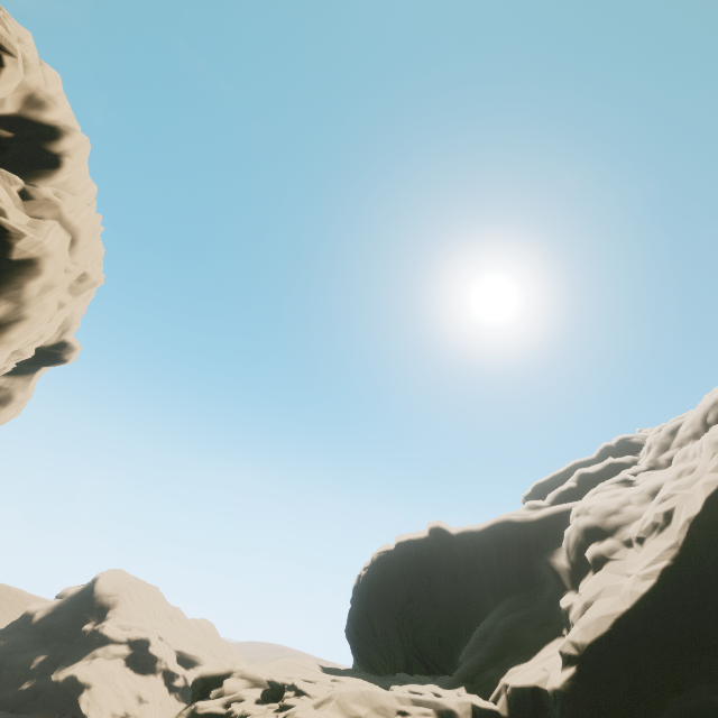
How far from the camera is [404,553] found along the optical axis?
37.8m

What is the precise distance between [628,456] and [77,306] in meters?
55.8

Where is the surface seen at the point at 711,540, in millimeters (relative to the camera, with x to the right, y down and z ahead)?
(16186, 8312, 16469)

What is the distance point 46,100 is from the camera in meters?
22.2

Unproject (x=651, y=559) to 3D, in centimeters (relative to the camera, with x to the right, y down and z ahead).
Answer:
(1411, 967, 1733)

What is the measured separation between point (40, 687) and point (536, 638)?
77.7m

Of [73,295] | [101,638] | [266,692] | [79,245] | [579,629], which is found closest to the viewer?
[579,629]

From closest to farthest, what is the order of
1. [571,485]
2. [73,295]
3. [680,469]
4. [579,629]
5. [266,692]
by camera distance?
[579,629]
[266,692]
[680,469]
[73,295]
[571,485]

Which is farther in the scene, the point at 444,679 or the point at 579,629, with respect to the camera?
the point at 444,679

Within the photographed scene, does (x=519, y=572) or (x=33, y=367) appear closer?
(x=519, y=572)

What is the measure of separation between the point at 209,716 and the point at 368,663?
21.9 metres

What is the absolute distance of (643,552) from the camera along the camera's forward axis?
1867cm

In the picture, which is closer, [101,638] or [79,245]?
[79,245]

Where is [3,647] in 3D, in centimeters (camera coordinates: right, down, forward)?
(-6231, 5070, 6300)

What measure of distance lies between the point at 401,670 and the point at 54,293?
134 ft

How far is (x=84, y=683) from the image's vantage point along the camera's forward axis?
176ft

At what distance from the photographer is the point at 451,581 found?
1307 inches

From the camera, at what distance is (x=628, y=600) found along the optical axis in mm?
16031

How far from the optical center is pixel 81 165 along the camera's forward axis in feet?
85.6

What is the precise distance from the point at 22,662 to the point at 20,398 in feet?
179

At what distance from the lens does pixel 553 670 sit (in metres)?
16.5

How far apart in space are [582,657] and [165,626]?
281 ft

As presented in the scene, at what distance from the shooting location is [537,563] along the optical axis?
92.8 feet
